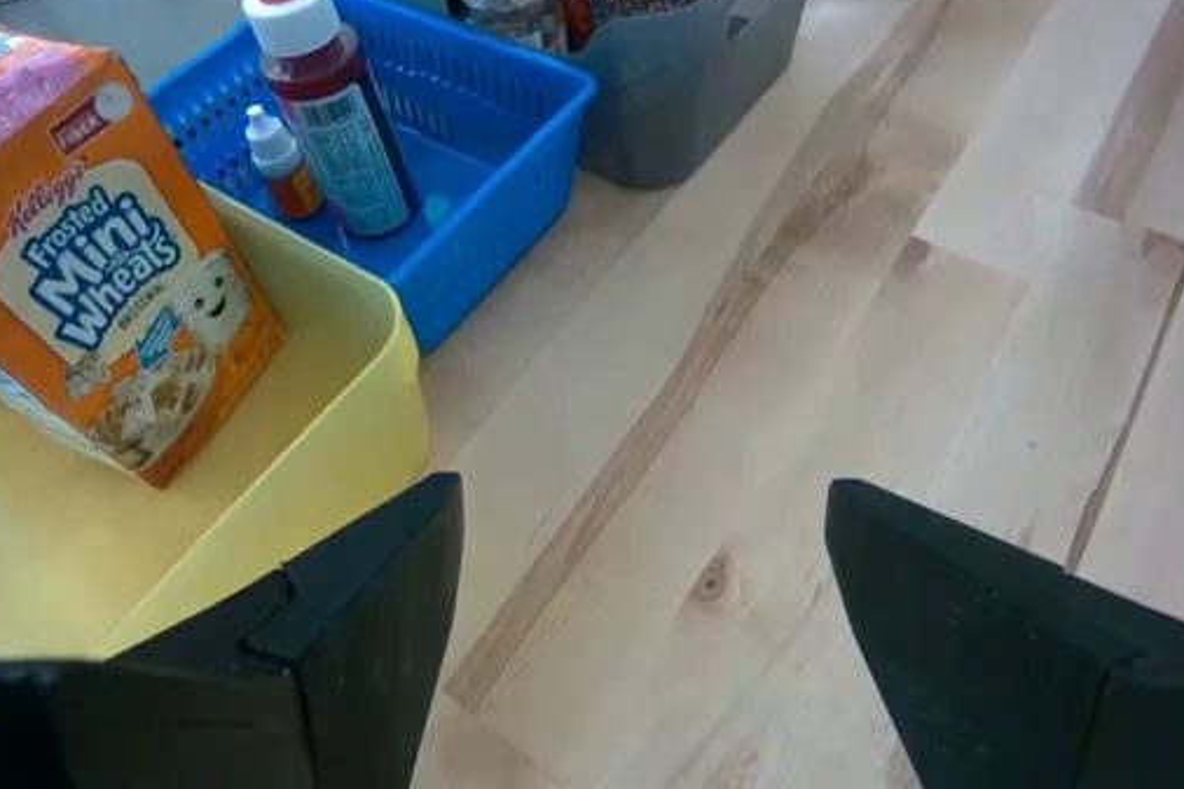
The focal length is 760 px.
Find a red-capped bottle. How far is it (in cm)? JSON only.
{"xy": [314, 66], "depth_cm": 24.6}
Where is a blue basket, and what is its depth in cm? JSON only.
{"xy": [485, 99], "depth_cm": 29.6}
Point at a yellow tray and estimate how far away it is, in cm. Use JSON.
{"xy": [59, 558], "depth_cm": 24.6}
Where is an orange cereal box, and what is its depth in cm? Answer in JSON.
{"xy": [26, 239], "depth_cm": 18.3}
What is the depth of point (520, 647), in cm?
21.7
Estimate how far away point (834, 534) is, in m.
0.105
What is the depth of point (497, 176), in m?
0.244
